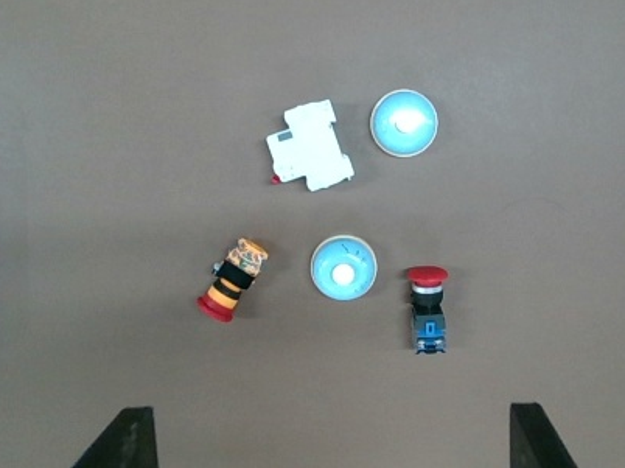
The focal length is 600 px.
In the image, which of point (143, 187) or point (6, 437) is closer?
point (143, 187)

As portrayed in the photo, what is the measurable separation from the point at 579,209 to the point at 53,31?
1.753 ft

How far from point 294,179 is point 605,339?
35.1 centimetres

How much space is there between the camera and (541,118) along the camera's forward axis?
56.0cm

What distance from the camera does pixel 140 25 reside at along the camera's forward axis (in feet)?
1.889

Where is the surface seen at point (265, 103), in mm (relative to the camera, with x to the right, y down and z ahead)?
(-45, -126, 578)

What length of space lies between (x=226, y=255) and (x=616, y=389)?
417 millimetres

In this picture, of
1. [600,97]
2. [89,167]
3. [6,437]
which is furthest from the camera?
[6,437]

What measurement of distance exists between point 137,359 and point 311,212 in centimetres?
22.8

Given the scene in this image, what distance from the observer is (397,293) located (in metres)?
0.596

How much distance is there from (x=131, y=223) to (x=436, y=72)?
329 mm

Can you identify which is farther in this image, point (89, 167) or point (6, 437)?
point (6, 437)

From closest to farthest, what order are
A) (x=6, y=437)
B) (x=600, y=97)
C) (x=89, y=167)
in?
(x=600, y=97)
(x=89, y=167)
(x=6, y=437)

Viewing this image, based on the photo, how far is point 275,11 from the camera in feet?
1.852

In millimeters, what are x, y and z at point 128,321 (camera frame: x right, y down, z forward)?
(-180, 85, 620)

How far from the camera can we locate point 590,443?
1.983ft

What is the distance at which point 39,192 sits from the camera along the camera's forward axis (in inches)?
23.87

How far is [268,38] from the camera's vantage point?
0.569m

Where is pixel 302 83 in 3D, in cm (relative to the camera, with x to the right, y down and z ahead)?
(-0.9, -14.5, 57.3)

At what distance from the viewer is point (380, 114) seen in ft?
1.796

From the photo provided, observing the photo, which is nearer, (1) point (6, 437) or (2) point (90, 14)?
(2) point (90, 14)

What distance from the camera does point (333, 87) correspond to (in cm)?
57.1

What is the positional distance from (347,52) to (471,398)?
0.366m
